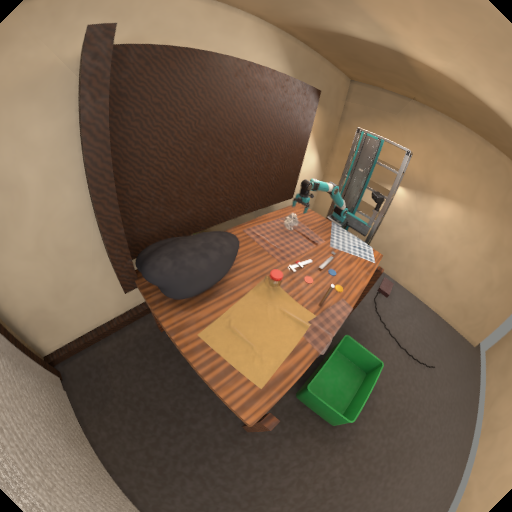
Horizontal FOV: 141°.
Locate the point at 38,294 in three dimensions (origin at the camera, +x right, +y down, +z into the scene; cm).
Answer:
(-139.7, 24.7, 79.6)

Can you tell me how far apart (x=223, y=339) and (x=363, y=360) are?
4.435ft

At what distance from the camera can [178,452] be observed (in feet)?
2.837

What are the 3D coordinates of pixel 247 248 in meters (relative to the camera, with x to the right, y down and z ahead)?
(-0.053, -0.047, 1.309)

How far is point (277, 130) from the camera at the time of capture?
1395 mm

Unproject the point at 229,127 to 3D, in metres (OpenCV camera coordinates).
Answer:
(-0.162, -0.784, 1.100)

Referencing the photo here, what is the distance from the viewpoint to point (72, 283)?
3.275 ft

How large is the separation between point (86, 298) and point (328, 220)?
6.895ft

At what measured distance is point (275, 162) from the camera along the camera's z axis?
1615mm

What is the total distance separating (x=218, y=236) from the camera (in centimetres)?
114.8

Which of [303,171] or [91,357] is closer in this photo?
[91,357]

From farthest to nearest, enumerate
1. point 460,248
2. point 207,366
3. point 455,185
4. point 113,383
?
point 460,248
point 455,185
point 113,383
point 207,366

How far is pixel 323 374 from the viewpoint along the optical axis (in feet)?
4.829

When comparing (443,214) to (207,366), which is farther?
(443,214)

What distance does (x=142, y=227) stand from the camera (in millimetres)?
1077

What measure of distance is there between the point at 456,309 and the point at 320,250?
2.575m

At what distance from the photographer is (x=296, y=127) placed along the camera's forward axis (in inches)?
59.77

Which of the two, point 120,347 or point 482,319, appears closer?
point 120,347

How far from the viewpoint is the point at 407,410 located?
46.68 inches

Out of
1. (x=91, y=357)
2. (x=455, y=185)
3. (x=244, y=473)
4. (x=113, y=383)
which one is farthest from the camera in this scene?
(x=455, y=185)

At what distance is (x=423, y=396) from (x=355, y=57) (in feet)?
10.676

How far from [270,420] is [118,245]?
3.214 feet

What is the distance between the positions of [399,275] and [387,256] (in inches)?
13.50
